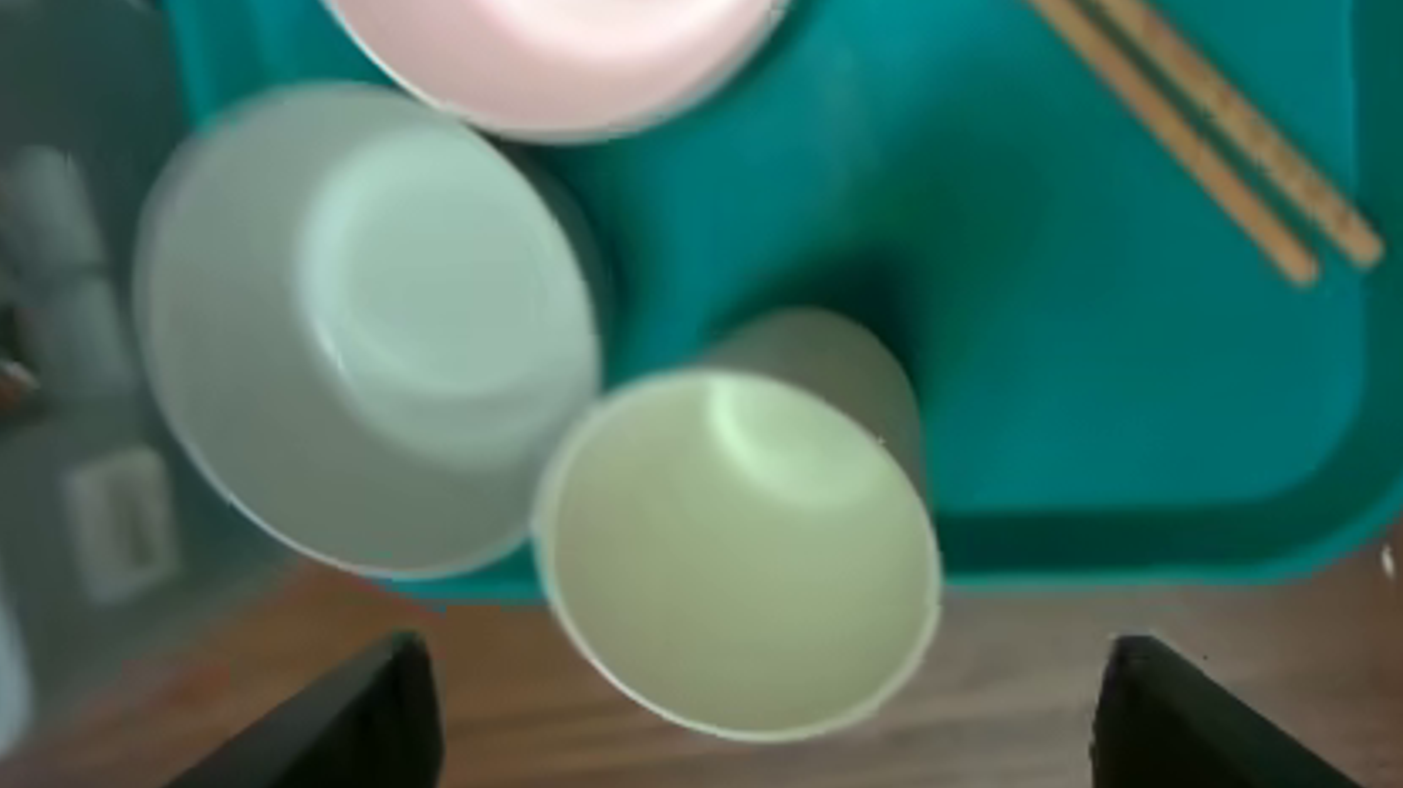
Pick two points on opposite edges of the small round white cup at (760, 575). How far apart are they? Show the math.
True size: about 7.7 cm
Opposite edges: (583, 423), (896, 692)
Size in the image = sqrt((896 - 583)^2 + (692 - 423)^2) = 413 px
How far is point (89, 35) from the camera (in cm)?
26.9
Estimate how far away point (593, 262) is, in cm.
26.8
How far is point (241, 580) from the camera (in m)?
0.30
